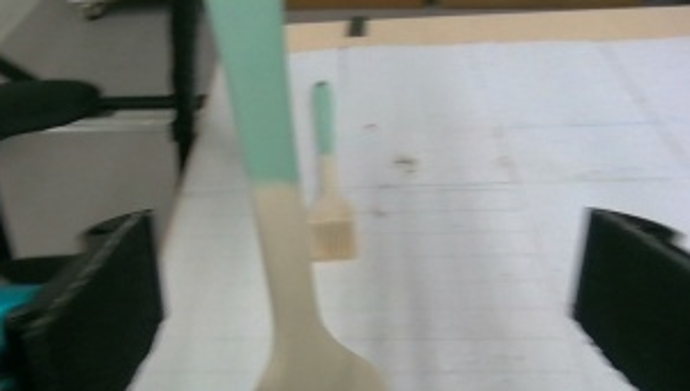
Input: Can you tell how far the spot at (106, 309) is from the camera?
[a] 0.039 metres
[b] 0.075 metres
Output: [b]
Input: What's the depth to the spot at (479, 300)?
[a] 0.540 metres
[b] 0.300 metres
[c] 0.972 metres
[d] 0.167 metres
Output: [b]
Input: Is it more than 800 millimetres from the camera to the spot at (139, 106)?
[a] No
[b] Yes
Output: [b]
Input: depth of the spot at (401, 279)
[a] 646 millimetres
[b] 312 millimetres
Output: [b]
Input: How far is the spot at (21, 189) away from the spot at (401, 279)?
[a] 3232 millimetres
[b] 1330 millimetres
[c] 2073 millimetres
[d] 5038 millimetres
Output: [b]
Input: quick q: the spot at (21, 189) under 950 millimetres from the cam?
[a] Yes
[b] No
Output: [b]
